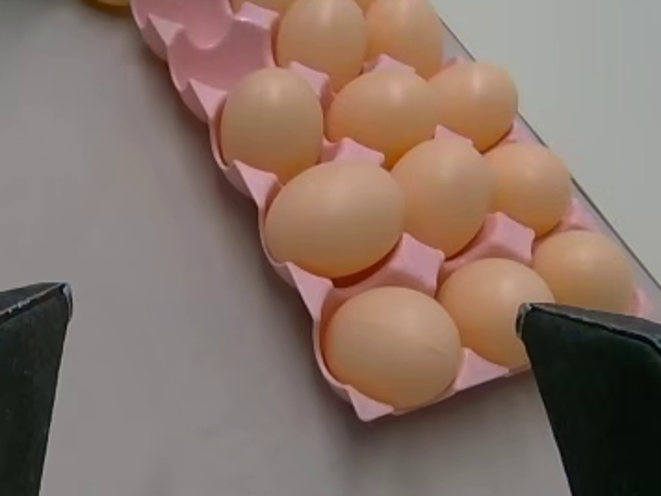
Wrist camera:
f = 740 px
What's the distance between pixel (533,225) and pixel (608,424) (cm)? Just about 21.6 cm.
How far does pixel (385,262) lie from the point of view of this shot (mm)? That's 255 mm.
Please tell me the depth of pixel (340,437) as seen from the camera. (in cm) Estimated at 24.2 cm.
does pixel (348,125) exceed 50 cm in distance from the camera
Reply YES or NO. NO.
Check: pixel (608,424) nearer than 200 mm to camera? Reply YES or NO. YES.
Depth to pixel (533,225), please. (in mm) Around 293 mm.
